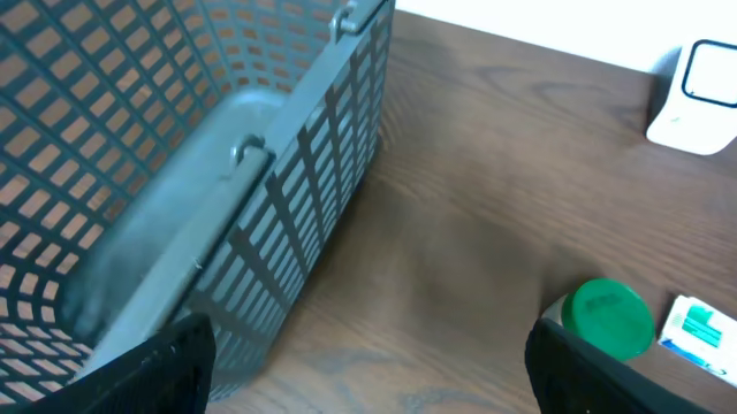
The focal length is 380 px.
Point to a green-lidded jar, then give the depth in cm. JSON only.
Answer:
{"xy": [605, 319], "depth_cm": 30.8}

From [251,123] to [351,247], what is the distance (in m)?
0.221

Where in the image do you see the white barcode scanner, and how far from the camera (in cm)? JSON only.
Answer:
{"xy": [697, 97], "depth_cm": 43.8}

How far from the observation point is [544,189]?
0.465 meters

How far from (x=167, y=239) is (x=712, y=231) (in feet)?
2.058

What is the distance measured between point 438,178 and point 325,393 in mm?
279

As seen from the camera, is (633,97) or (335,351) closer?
(335,351)

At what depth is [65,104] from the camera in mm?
330

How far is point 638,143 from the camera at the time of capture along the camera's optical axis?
19.36 inches

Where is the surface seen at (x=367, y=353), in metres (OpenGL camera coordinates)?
(-0.004, -0.149, -0.381)

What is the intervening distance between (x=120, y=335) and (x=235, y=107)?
0.436 meters

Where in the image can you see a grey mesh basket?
[174, 173]

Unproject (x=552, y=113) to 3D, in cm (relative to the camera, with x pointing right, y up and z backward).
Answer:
(25.4, 13.3, -52.3)

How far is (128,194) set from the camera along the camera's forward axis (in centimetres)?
43.2

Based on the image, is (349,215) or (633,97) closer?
(349,215)

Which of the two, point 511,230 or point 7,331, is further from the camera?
point 511,230

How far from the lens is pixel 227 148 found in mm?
483

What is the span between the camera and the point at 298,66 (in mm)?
453

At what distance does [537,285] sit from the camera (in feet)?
1.337

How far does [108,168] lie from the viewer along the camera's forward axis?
1.310 ft
